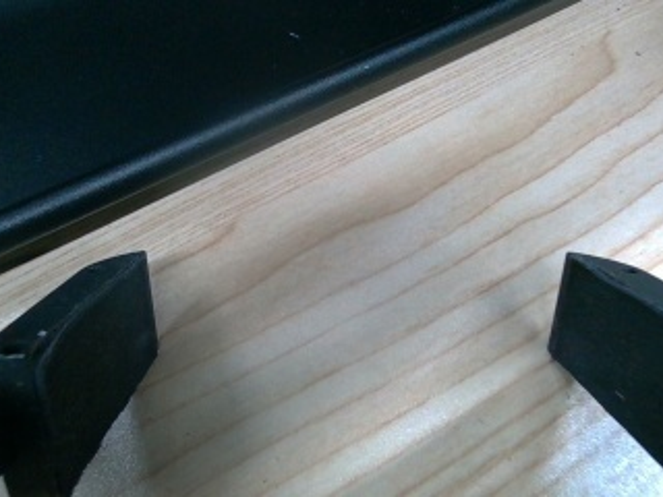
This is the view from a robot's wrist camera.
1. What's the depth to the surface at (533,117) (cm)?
14 cm
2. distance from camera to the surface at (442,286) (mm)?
110 mm
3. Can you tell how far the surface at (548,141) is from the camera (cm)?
13 cm
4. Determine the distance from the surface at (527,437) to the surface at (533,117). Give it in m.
0.09 m
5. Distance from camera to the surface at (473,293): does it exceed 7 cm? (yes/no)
yes
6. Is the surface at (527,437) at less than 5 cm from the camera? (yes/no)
no
